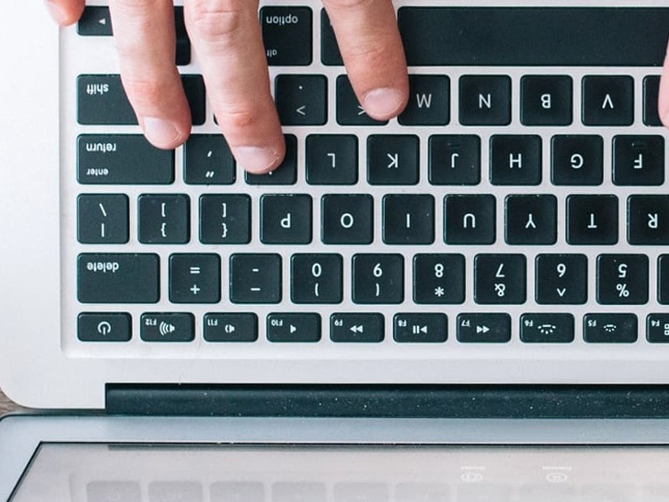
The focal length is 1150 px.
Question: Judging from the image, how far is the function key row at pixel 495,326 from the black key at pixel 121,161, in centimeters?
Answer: around 12.6 centimeters

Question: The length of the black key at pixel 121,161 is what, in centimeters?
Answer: around 3.0 centimeters

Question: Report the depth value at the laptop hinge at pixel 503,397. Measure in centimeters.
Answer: around 36.4 centimeters

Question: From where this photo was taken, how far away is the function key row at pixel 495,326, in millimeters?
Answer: around 358 millimeters

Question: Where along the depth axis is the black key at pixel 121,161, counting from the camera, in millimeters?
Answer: around 353 millimeters

